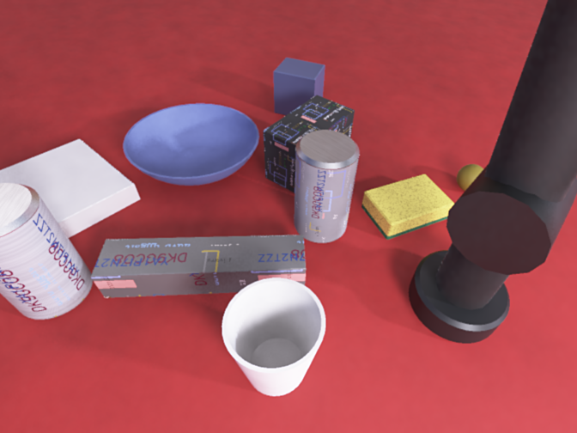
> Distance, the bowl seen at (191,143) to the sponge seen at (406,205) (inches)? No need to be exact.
Between the bowl seen at (191,143) and the sponge seen at (406,205), the distance is 13 in.
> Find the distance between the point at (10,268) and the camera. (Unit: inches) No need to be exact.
The point at (10,268) sits 12 in from the camera.
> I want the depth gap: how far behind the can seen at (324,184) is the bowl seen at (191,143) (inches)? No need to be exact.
Measured from the camera, the bowl seen at (191,143) sits behind the can seen at (324,184) by 8 in.
